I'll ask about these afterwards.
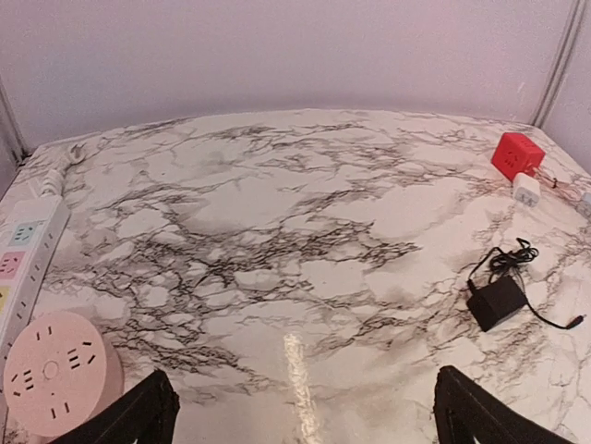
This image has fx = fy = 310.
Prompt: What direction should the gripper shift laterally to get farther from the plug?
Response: Left

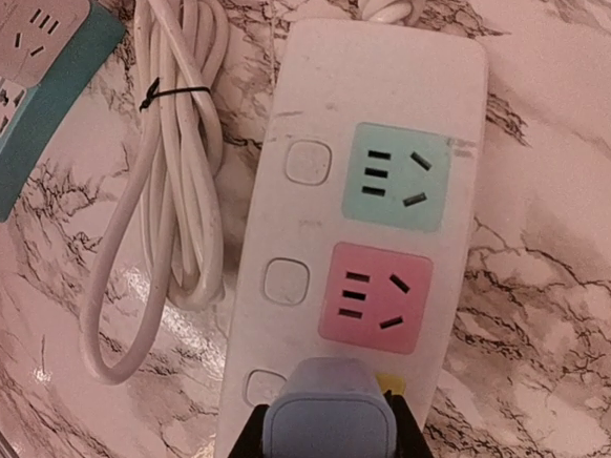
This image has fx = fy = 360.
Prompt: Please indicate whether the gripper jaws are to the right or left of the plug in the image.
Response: Right

